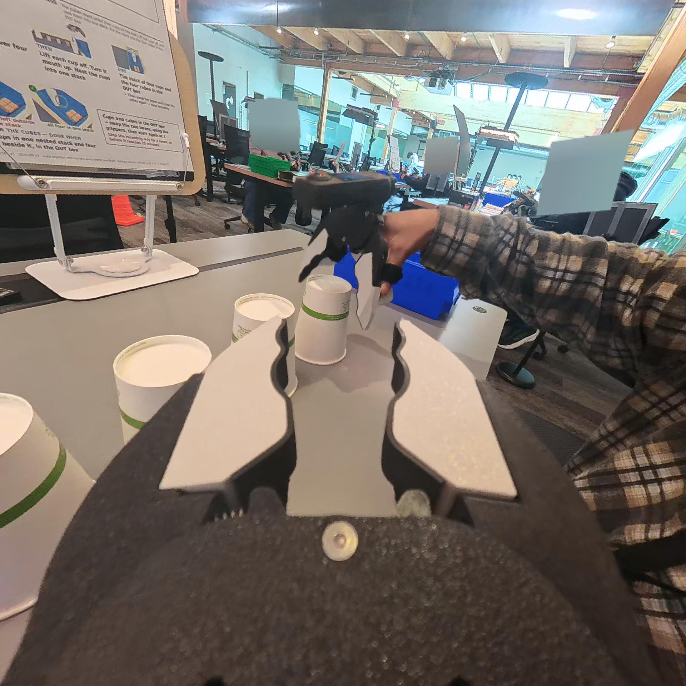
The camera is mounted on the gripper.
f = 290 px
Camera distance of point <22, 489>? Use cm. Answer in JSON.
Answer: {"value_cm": 15.2}
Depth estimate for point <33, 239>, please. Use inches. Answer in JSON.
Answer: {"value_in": 40.1}
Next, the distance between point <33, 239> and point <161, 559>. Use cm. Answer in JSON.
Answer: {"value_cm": 149.6}
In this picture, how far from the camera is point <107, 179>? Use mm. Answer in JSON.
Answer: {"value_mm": 433}
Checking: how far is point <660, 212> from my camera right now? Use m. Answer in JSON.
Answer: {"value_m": 4.106}
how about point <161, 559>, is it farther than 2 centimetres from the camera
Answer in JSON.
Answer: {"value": true}
